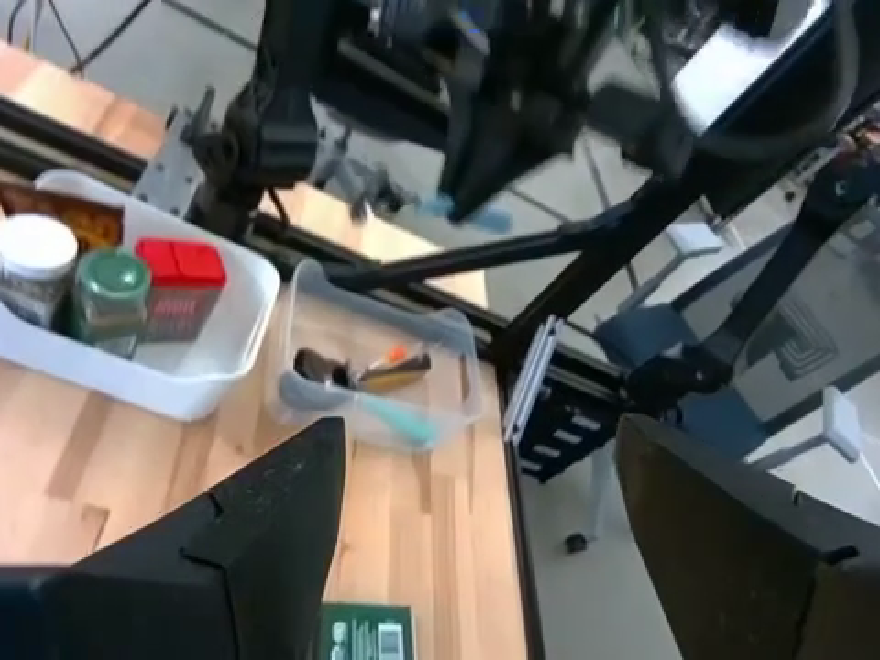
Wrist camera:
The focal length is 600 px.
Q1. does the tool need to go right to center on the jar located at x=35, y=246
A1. no

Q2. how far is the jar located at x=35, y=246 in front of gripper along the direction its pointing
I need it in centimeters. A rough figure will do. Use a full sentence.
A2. The along-axis distance from the fingertips to the jar located at x=35, y=246 works out to 28 centimeters.

